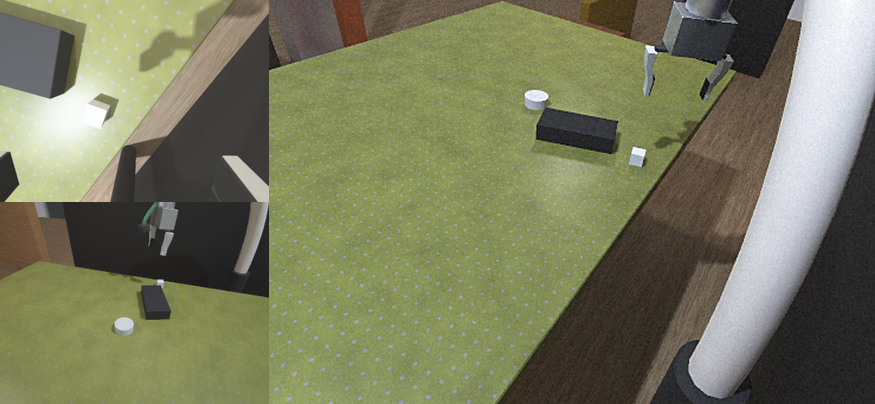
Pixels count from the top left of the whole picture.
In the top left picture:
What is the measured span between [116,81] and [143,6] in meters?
0.096

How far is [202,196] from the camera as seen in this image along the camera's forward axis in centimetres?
45.5

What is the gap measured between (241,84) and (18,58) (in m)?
0.689

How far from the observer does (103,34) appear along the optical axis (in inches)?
7.84

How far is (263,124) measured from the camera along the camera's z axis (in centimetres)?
42.7

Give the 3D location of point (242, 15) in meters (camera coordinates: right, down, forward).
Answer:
(0.514, -0.408, 0.760)

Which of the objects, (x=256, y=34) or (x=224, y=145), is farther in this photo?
(x=256, y=34)

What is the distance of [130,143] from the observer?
36.73 inches

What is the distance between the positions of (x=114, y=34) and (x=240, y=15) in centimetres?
84.0

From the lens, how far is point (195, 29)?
0.194m

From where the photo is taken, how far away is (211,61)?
0.813 metres

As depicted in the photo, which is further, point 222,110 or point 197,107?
point 197,107

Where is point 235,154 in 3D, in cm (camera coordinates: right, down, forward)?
(28.1, 15.1, 44.4)

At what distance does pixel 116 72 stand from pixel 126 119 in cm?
6.6

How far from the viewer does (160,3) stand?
0.189 m

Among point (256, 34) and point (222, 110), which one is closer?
point (222, 110)

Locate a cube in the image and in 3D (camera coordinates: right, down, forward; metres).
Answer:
(95, 113), at (-0.048, 0.016, 0.196)

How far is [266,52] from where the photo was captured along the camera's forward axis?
0.595 metres
